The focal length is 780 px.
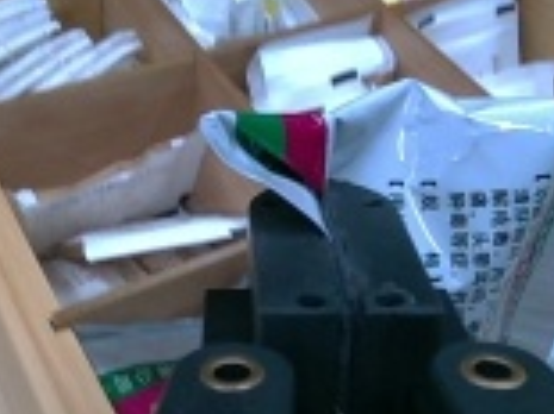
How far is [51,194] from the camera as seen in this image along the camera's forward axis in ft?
0.682

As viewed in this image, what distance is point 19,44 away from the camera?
0.234m

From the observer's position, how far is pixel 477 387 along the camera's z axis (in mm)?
69

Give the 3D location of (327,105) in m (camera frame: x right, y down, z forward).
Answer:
(0.015, -0.031, 0.238)

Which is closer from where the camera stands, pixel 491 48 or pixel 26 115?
pixel 26 115

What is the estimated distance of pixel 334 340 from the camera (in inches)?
3.01

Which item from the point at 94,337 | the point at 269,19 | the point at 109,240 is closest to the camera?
the point at 94,337

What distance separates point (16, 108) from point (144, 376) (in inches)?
3.25

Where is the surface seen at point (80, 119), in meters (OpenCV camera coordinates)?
(-0.056, -0.025, 0.217)

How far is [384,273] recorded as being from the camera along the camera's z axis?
8.3cm

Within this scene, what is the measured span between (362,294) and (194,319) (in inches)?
3.89

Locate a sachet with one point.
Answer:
(462,190)

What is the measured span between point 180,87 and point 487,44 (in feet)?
0.388

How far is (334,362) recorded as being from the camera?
0.077 meters

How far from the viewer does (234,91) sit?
0.217m

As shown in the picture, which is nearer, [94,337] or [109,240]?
[94,337]

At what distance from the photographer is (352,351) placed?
3.02 inches

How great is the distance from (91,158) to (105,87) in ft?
0.077
